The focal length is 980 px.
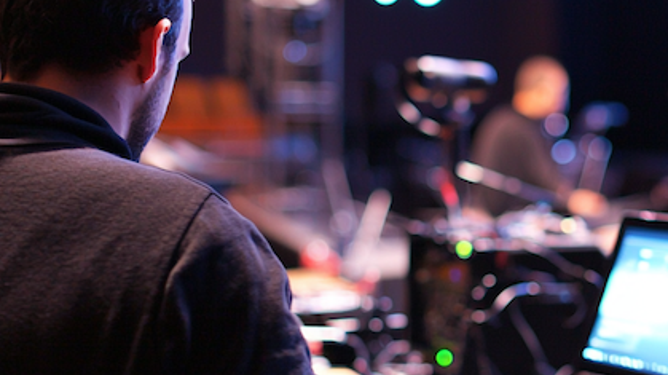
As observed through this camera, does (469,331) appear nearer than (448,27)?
Yes

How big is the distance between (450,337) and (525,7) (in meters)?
9.61

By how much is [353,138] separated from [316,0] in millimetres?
5472

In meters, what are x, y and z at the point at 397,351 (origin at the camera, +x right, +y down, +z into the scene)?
(0.15, 0.38, 2.28)

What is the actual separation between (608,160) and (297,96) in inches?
225

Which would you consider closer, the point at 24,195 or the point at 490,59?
the point at 24,195

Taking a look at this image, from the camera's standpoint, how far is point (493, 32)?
11.8 meters

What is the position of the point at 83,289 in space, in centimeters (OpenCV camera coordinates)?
(-20, 8, 84)

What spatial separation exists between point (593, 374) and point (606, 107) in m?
9.72

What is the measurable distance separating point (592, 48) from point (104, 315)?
10787 millimetres

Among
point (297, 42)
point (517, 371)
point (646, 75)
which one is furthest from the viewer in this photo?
point (646, 75)

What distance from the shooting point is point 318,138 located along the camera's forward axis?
6.15 m

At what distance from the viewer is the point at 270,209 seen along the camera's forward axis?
7379mm

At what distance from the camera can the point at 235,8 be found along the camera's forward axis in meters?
5.48

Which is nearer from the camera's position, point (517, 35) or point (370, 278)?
point (370, 278)

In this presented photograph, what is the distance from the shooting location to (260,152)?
9.67 metres

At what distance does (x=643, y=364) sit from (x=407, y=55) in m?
10.5

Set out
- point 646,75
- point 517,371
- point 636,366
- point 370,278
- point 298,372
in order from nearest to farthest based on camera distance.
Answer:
point 298,372
point 636,366
point 517,371
point 370,278
point 646,75

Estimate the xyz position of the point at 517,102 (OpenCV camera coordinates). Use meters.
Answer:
(0.88, -0.41, 4.68)

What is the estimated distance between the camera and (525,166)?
4.28 m

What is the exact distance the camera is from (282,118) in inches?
220

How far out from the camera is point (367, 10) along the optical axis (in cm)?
1162

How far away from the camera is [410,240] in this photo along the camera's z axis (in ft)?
7.41
